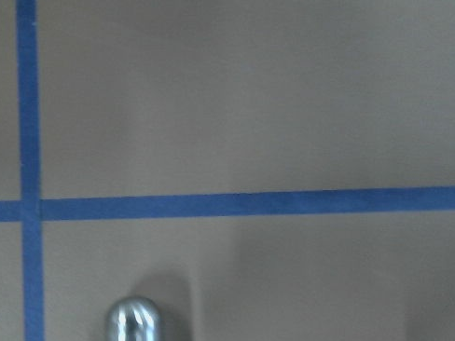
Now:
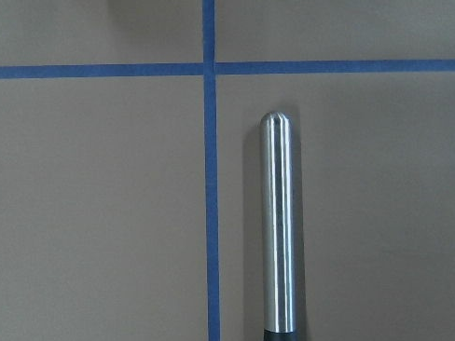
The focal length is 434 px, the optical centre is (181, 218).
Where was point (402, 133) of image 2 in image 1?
[394, 334]
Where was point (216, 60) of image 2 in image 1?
[43, 195]
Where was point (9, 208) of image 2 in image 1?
out of view
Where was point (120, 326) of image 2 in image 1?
out of view
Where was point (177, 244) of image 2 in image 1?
out of view
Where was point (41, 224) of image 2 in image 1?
out of view
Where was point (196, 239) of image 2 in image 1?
out of view
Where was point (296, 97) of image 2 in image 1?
[183, 261]
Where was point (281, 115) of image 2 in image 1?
[144, 305]
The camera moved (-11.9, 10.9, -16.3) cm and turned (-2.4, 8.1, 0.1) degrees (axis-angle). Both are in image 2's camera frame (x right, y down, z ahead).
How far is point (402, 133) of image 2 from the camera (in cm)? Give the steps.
Match in image 1: (394, 334)
Lens distortion: small
Without the rotation = (394, 334) rotated by (2.4, -8.1, -0.1) degrees = (321, 309)
Shift in y = 309 − 133 = 176 px
Pixels from centre = 309 − 218 = 91 px
Depth = (focal length × move down − pixels from centre × move ahead) ÷ shift = (434 × 10.9 − 91 × (-16.3)) ÷ 176 = (4730.6 − (-1483.3)) ÷ 176 = 6213.9 ÷ 176 = 35.3 cm
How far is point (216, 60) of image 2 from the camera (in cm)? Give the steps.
Match in image 1: (43, 195)
Lens distortion: small
Without the rotation = (43, 195) rotated by (2.4, -8.1, -0.1) degrees = (-29, 175)
Shift in x = -29 − 216 = -245 px
Pixels from centre = -29 − 181 = -210 px
Depth = (focal length × move right − pixels from centre × move ahead) ÷ shift = (434 × (-11.9) − (-210) × (-16.3)) ÷ (-245) = (-5164.6 − 3423) ÷ (-245) = -8587.6 ÷ (-245) = 35.1 cm
